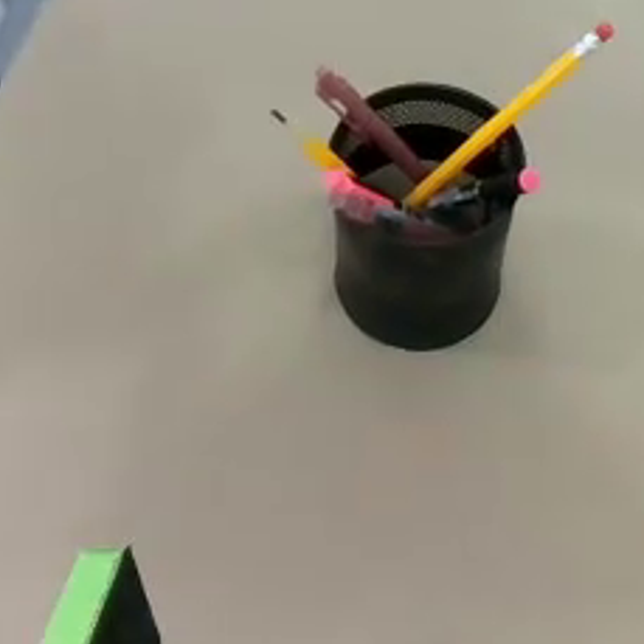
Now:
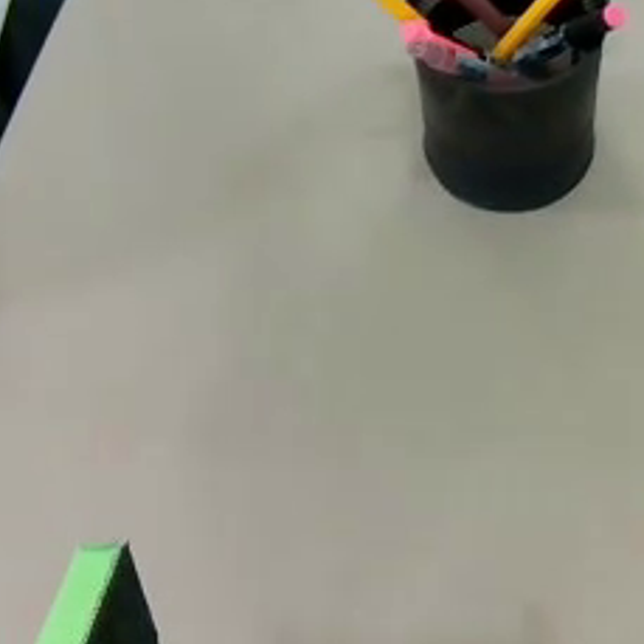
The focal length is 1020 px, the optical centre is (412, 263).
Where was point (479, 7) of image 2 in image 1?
[398, 152]
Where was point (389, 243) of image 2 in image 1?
[286, 374]
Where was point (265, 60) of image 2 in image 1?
[179, 178]
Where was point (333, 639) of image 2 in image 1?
out of view
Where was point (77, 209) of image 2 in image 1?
out of view
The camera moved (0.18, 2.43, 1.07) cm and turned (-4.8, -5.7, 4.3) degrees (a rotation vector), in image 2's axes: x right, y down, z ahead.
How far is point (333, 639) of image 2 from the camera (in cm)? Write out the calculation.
Same point in image 1: out of view, so can't triangulate
Depth: about 39.8 cm
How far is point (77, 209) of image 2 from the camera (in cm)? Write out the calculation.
Same point in image 1: out of view, so can't triangulate
Depth: about 49.4 cm
